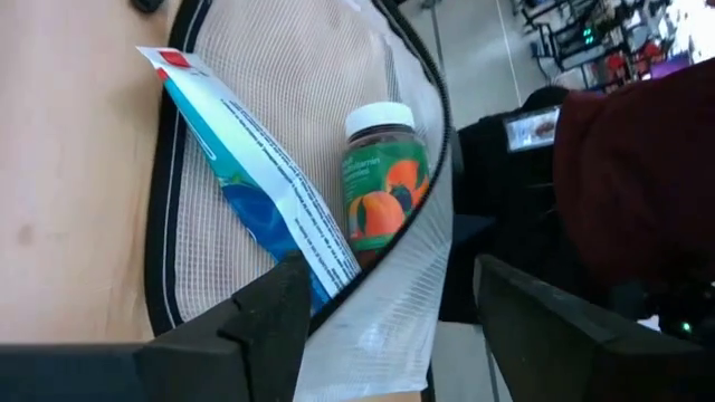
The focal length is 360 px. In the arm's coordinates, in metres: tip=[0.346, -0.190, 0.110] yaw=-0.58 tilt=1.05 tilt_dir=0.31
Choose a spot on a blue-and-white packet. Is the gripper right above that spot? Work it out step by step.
Blue-and-white packet: at (263, 212)
Where the gripper would land: (212, 301)
Error right in the picture ≈ 0.015 m
Error up in the picture ≈ 0.049 m
Picture right, in the arm's axes = (cos(yaw), sin(yaw)) = (cos(-0.58), sin(-0.58)) = (0.836, -0.548)
Picture up, in the arm's axes = (-sin(yaw), cos(yaw)) = (0.548, 0.836)
Move = error right × picture right + error up × picture up = 0.015 × (0.836, -0.548) + 0.049 × (0.548, 0.836) = (0.039, 0.033) m
Goal = tip + move = (0.346, -0.190) + (0.039, 0.033) = (0.385, -0.157) m
Distance to move = √(0.039² + 0.033²) = 0.051 m
Lined up (within 0.02 m)? 0.051 ≥ 0.02, so no
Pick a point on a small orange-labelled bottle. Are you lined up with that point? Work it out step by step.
Small orange-labelled bottle: at (381, 183)
Where the gripper would land: (212, 301)
Error right in the picture ≈ 0.083 m
Error up in the picture ≈ 0.081 m
Picture right, in the arm's axes = (cos(yaw), sin(yaw)) = (cos(-0.58), sin(-0.58)) = (0.836, -0.548)
Picture up, in the arm's axes = (-sin(yaw), cos(yaw)) = (0.548, 0.836)
Move = error right × picture right + error up × picture up = 0.083 × (0.836, -0.548) + 0.081 × (0.548, 0.836) = (0.114, 0.022) m
Goal = tip + move = (0.346, -0.190) + (0.114, 0.022) = (0.460, -0.168) m
Distance to move = √(0.114² + 0.022²) = 0.116 m
Lined up (within 0.02 m)? 0.116 ≥ 0.02, so no
